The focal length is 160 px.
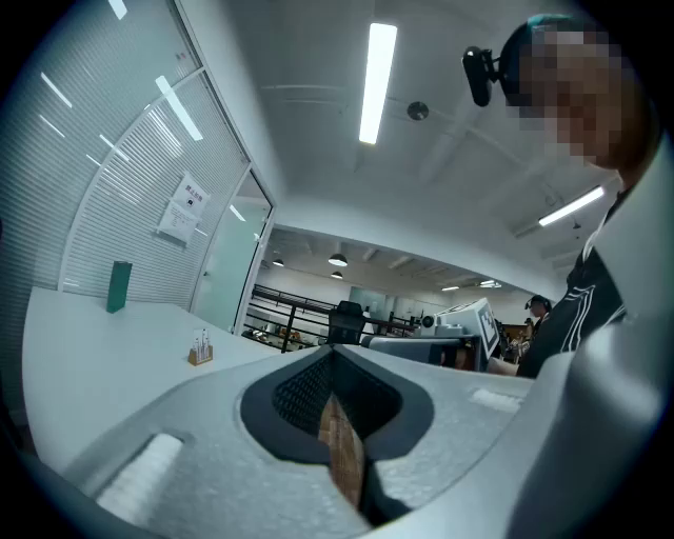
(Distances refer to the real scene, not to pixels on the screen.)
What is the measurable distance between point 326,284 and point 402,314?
2.548m

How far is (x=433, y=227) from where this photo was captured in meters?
2.698

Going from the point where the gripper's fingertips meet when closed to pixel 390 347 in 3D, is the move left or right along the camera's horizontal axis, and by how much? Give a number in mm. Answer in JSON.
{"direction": "right", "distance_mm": 40}

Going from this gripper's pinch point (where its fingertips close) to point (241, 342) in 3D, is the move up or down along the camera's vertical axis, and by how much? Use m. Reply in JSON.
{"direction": "down", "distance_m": 0.429}

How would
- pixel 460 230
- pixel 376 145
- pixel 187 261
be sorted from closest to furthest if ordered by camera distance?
pixel 187 261, pixel 376 145, pixel 460 230

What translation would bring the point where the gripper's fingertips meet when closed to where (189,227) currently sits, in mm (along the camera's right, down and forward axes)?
(-1229, -389, 922)

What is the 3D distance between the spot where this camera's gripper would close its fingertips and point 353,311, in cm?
228.4

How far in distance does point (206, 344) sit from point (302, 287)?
432.4 cm

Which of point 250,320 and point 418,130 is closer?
point 418,130

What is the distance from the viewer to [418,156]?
88.54 inches

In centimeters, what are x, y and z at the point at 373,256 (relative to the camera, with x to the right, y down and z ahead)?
(121.9, -37.2, 498.4)

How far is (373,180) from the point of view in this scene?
2.851 meters

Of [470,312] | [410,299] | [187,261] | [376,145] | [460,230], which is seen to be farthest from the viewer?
[410,299]

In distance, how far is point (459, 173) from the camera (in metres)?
2.292

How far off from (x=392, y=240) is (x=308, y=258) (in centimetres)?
309.4

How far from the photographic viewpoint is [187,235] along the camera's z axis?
1.038 metres

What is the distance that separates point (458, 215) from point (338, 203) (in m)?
2.544

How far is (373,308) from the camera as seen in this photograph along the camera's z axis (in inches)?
183.81

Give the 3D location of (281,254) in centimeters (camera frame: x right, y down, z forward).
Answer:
(-177.8, -45.7, 512.8)

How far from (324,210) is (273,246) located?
3129mm

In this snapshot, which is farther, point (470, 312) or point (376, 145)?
point (376, 145)

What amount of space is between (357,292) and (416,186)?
3241 millimetres

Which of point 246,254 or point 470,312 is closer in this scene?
point 470,312

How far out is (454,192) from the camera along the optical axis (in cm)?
283.1

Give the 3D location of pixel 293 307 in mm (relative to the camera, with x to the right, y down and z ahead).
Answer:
(-660, 633, 2424)

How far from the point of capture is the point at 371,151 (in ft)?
7.949

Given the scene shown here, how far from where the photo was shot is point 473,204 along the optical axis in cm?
282.7
